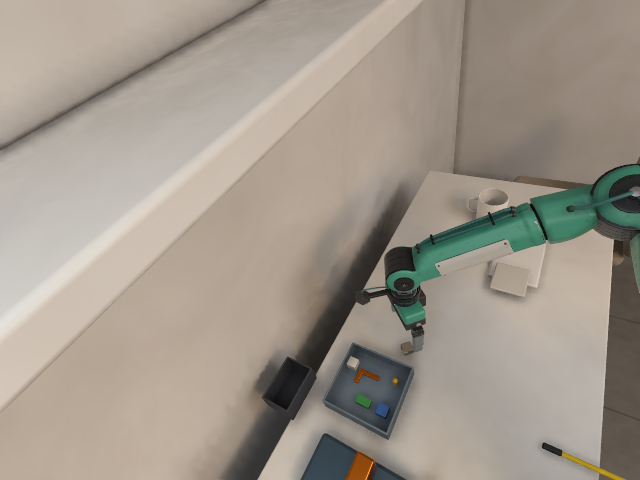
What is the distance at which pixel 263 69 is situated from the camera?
0.342 m

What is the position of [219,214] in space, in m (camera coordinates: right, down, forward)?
(-0.202, -0.051, 0.702)

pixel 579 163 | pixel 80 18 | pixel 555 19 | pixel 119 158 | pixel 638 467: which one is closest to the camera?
pixel 119 158

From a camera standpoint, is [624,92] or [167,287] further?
[624,92]

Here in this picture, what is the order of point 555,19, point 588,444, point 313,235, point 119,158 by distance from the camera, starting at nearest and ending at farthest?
point 119,158 < point 588,444 < point 313,235 < point 555,19

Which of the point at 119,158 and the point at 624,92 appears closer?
the point at 119,158

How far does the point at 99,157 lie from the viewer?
0.278m

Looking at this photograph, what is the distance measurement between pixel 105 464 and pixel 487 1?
7.620 ft

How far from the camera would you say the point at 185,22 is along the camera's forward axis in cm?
46.3

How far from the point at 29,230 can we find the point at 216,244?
493 millimetres

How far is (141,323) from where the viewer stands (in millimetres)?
607

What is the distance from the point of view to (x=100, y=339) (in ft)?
1.803

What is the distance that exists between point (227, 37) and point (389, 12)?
210 millimetres

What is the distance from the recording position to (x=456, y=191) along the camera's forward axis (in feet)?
4.339

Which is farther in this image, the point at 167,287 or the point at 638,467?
the point at 638,467

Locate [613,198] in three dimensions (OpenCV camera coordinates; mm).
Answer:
(419, -59, 499)

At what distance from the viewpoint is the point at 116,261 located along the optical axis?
208mm

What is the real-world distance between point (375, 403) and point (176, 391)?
458mm

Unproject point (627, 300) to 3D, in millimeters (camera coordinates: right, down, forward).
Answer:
(1464, 288, 1667)

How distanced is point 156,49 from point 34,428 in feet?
1.796

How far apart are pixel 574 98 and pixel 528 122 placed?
244 mm

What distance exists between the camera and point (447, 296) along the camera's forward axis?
1.022 m

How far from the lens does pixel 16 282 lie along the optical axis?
188 millimetres
